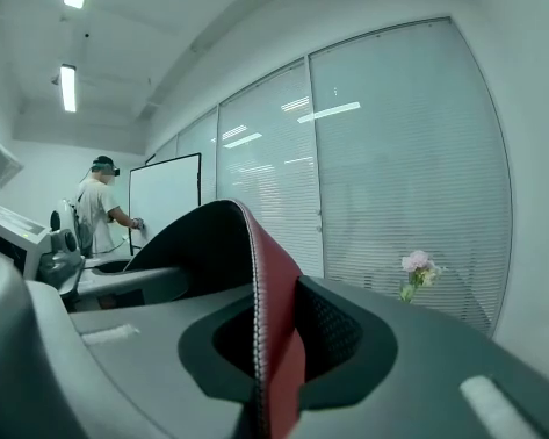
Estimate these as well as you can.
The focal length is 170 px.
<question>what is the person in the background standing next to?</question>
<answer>the person is standing next to a whiteboard with a dark frame.</answer>
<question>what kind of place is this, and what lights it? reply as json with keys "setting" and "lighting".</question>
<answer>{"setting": "indoor room with white walls and glass panels", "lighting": "ceiling strip lights"}</answer>
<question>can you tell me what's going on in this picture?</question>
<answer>it's a wide-angle view of an indoor room with a red and black curved piece with pale stitching up close, some pale flowers on the right, and a person with headgear at a whiteboard in the back.</answer>
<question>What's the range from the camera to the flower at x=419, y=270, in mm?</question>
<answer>426</answer>
